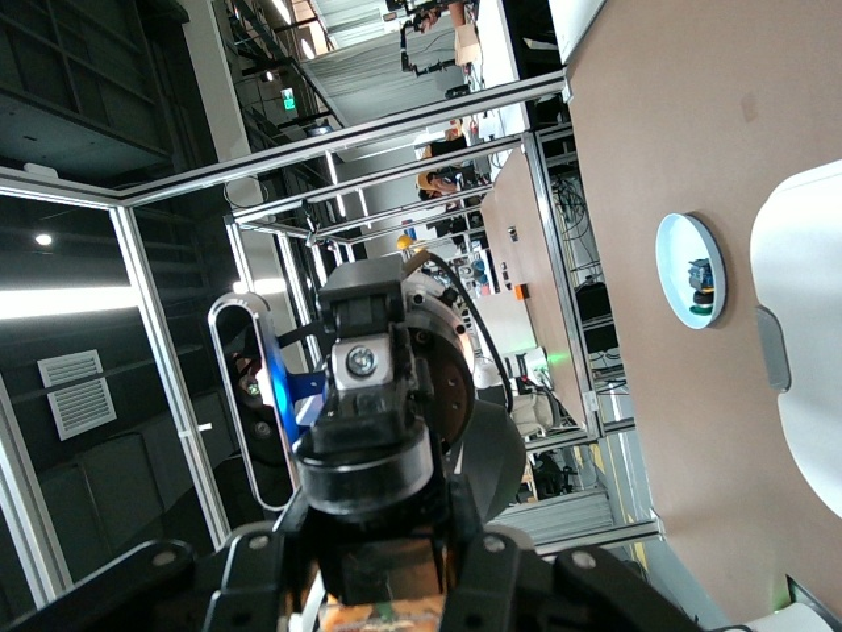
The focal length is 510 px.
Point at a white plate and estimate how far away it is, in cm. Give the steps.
Location: (682, 242)
Opposite edges: (678, 214), (703, 327)
Size in pixels = sqrt((703 - 678)^2 + (327 - 214)^2) = 116 px
True size ≈ 17.6 cm
Distance from the camera = focal length * true size / size in pixels = 510 * 17.6 / 116 = 77.4 cm
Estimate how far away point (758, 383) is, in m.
0.690
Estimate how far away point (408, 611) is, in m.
0.134
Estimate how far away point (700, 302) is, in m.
0.768
